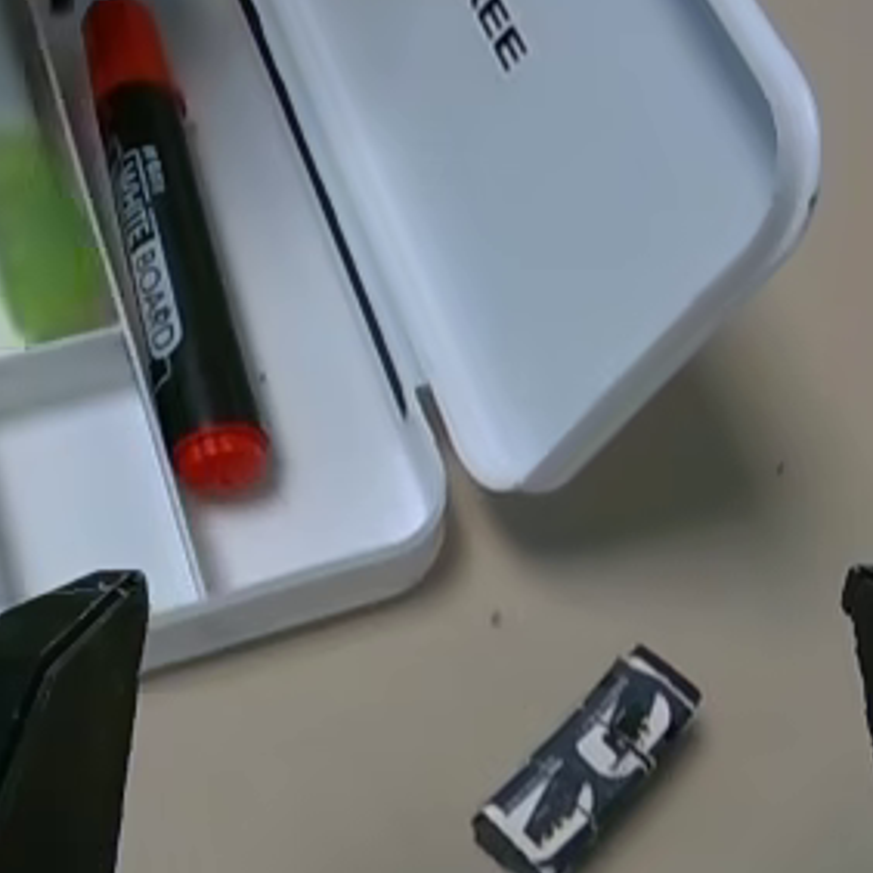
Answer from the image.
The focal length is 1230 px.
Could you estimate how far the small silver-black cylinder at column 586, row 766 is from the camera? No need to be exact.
about 8 in
